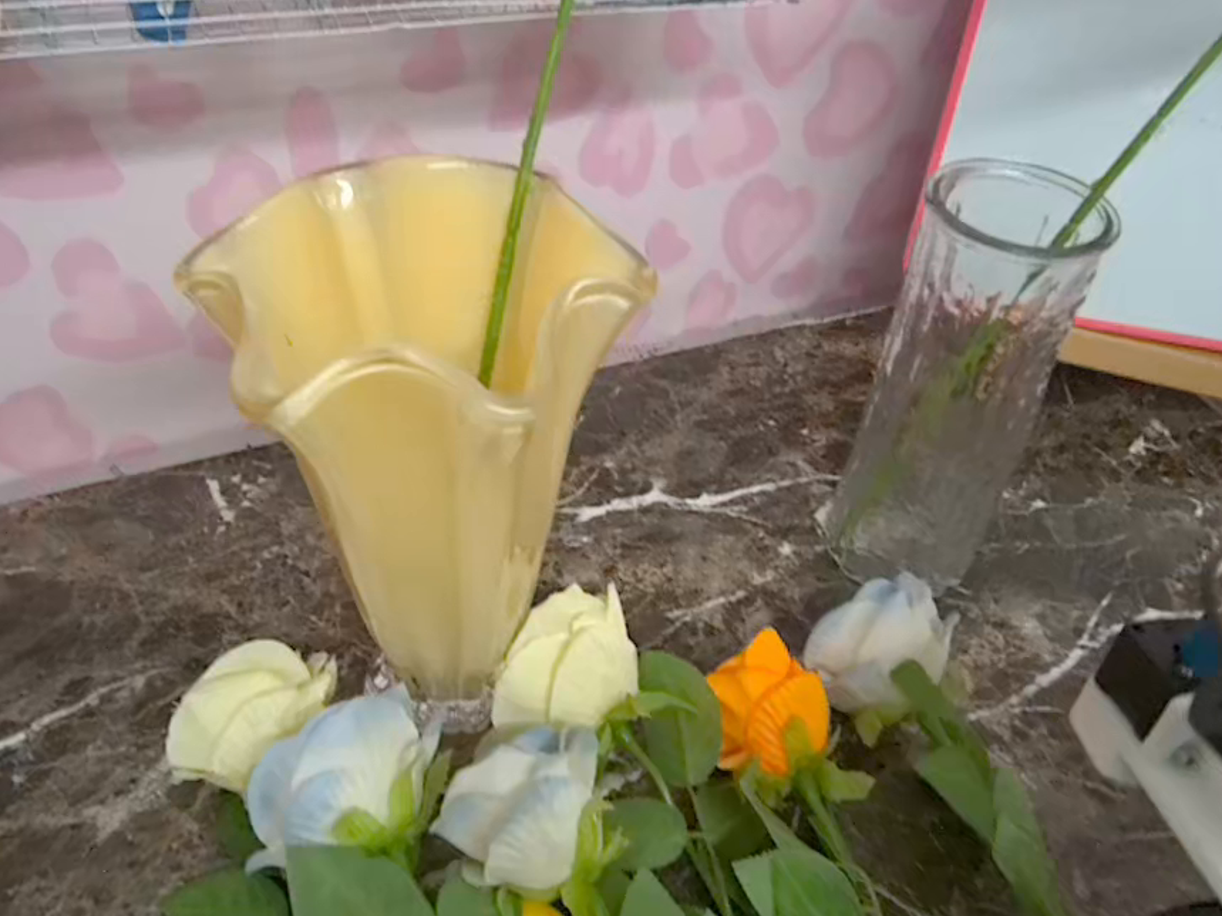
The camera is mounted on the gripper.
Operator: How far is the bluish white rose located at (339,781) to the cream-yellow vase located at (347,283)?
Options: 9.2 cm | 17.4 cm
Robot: 17.4 cm
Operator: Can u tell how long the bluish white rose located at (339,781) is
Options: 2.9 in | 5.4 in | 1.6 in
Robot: 2.9 in
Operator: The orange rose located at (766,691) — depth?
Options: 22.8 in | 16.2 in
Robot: 16.2 in
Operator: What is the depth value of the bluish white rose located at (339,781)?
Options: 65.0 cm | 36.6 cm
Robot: 36.6 cm
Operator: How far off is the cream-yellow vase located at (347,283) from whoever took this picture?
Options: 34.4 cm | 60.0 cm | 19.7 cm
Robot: 34.4 cm
